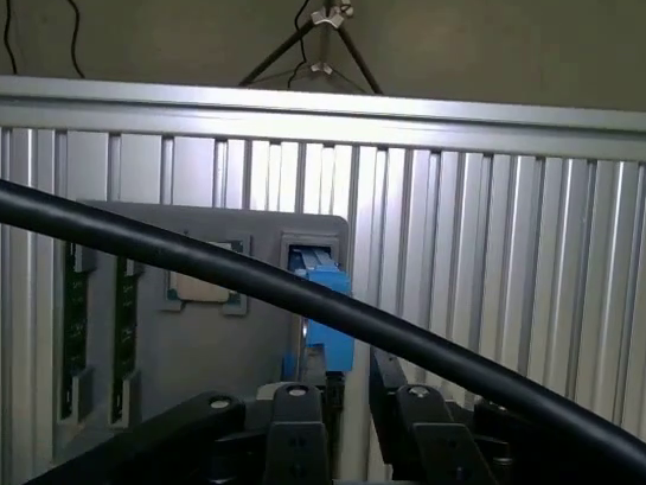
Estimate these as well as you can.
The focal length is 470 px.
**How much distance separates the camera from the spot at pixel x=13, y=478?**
35.3 cm.

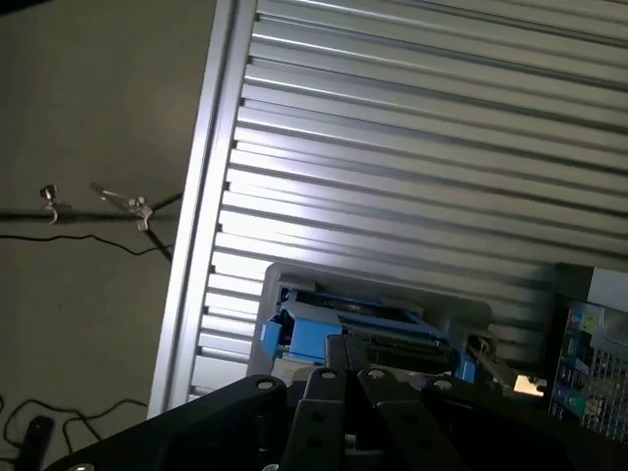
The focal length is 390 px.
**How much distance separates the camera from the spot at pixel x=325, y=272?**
36.5 cm.

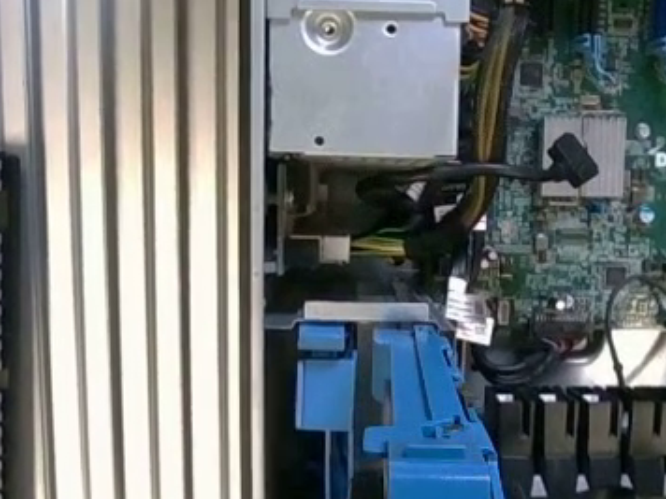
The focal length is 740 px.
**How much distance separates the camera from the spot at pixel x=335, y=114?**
24.8 cm.

